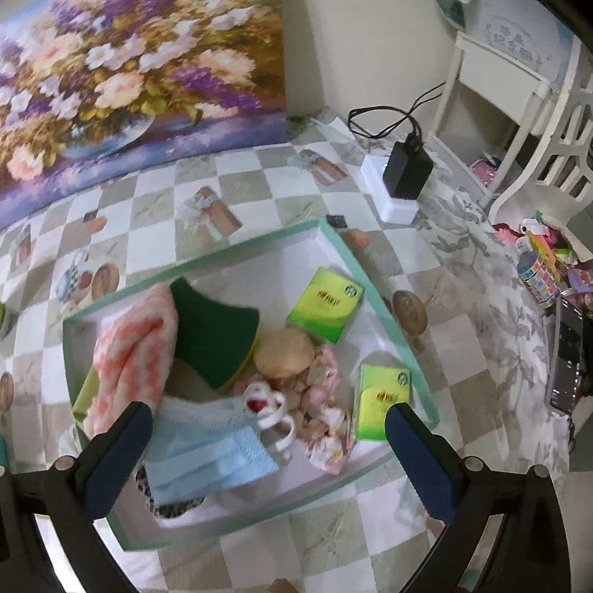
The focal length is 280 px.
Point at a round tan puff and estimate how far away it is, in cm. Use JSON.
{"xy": [284, 351], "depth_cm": 21.2}
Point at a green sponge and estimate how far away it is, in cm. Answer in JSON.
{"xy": [216, 333], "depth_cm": 22.1}
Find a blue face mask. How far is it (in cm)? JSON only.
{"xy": [207, 452], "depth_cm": 15.4}
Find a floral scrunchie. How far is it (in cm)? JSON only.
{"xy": [321, 406], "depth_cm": 20.3}
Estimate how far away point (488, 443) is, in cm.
20.3
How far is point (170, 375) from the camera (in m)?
0.218
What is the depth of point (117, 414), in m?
0.158
